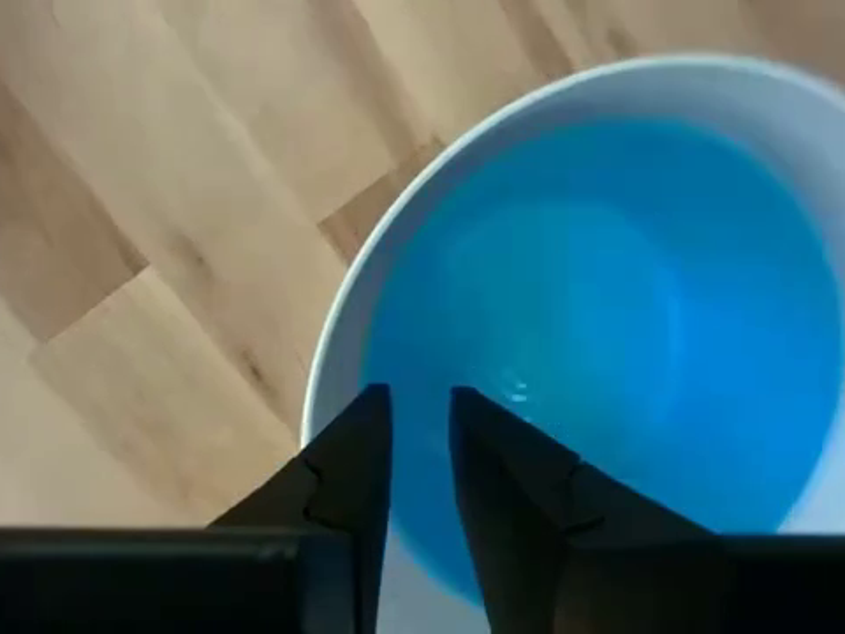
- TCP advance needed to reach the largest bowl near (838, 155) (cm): 3
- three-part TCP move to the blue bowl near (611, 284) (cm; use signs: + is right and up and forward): (6, 1, 6)
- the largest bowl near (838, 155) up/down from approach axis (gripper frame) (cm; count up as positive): 5
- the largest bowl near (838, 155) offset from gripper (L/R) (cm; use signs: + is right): 9
